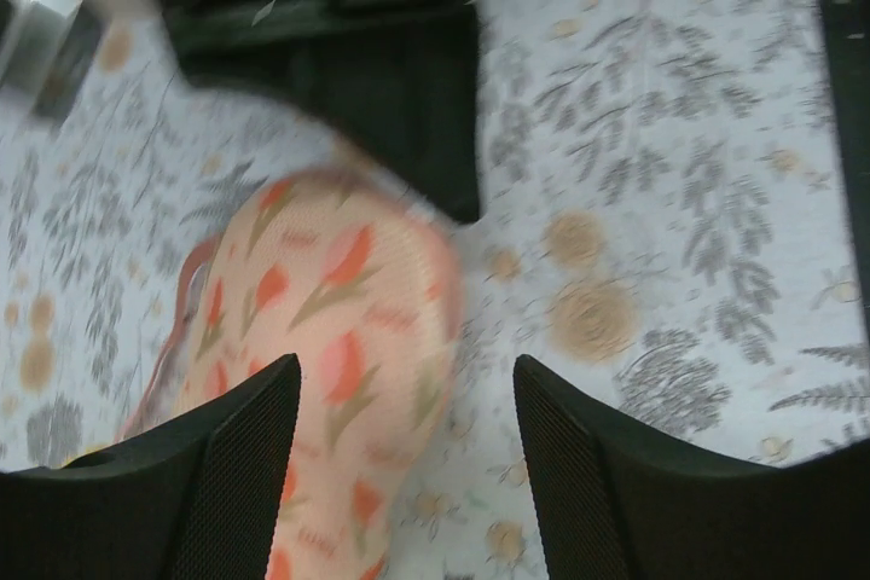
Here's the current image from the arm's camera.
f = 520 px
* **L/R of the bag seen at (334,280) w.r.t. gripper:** left
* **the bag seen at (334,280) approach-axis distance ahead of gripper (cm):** 6.2
